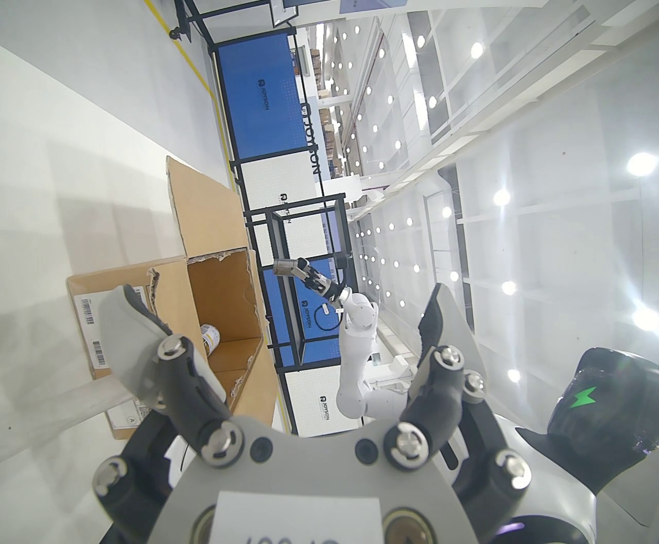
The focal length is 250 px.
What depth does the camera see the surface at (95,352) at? Approximately 0.31 meters.
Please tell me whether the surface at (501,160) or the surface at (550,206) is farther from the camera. The surface at (501,160).
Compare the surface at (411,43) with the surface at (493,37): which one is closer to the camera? The surface at (493,37).
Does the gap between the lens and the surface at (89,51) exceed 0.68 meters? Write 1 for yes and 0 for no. 1
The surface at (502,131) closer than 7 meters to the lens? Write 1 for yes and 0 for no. 1
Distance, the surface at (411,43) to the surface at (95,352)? Approximately 6.32 meters.
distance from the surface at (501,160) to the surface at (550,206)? Approximately 1.13 meters.
